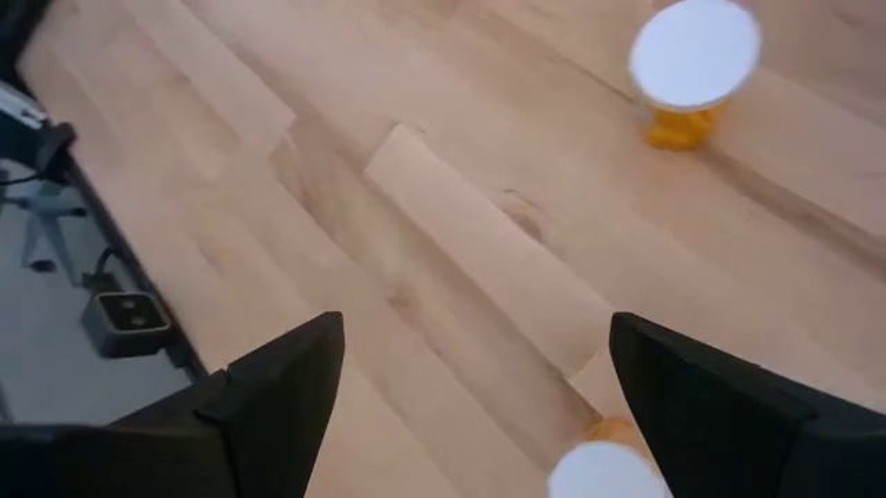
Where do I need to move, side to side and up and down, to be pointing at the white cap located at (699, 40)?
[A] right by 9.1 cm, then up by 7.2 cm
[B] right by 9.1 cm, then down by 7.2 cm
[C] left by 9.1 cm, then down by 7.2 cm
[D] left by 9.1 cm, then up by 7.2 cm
A
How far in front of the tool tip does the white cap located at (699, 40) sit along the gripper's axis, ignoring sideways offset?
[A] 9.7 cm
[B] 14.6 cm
A
